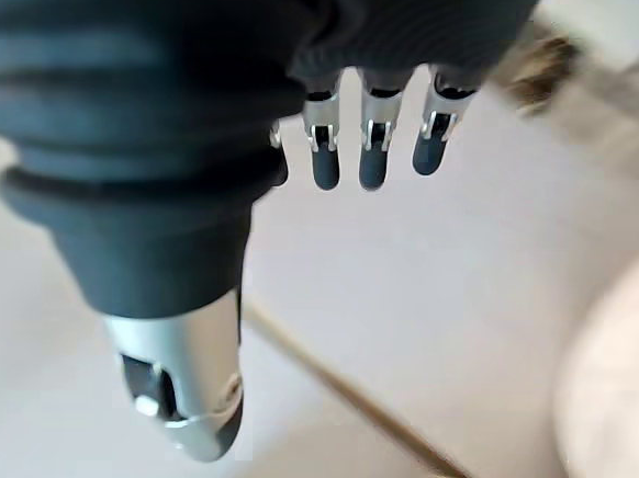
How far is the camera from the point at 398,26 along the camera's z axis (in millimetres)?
71

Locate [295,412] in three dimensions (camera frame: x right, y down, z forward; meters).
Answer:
(-0.037, 0.275, 0.532)

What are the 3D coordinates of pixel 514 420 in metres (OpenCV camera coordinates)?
(0.316, 0.296, 0.560)

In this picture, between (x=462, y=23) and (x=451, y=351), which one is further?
(x=451, y=351)

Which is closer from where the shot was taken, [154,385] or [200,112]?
[200,112]

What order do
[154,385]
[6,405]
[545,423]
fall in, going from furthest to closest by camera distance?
[545,423], [6,405], [154,385]

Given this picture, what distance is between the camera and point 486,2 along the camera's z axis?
0.068 metres

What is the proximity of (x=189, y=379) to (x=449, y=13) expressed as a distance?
90 mm

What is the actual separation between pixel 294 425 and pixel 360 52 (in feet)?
1.826

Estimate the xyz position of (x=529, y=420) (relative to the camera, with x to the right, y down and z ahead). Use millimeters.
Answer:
(344, 298, 565)

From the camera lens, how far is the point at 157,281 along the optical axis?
5.3 cm

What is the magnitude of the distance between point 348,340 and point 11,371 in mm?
514

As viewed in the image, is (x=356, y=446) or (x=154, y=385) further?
(x=356, y=446)

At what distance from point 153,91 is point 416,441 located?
616 millimetres

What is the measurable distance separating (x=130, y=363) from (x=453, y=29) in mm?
92

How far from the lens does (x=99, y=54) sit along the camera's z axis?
0.036 meters

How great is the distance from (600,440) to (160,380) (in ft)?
2.092

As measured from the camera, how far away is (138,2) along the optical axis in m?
0.035

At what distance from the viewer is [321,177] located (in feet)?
0.693

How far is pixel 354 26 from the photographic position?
0.226 feet

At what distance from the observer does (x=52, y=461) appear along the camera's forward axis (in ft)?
1.438

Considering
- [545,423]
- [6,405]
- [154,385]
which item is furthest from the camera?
[545,423]

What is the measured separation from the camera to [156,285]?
0.053m
